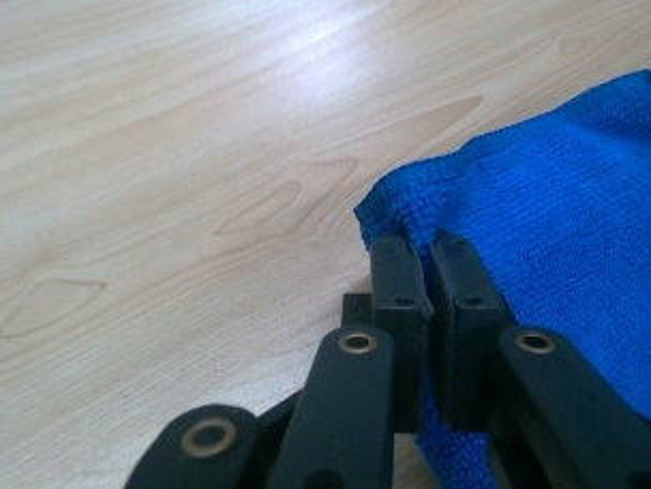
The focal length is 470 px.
what depth is the spot at pixel x=80, y=412 at
(Unit: centimetres) Return JSON.
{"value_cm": 13}

Give the depth of the spot at pixel x=195, y=209 relative to the camera. (Unit: centimetres) Return JSON.
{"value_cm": 17}

How far from the camera would you say the spot at pixel x=418, y=215 is in centimetres? Return JSON.
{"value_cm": 10}

Which is more close to camera, the spot at pixel x=217, y=172 or the spot at pixel x=165, y=387? Return JSON.
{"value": "spot at pixel x=165, y=387"}

What's the depth to the spot at pixel x=123, y=116 in centimetres? Return JSON.
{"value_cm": 19}

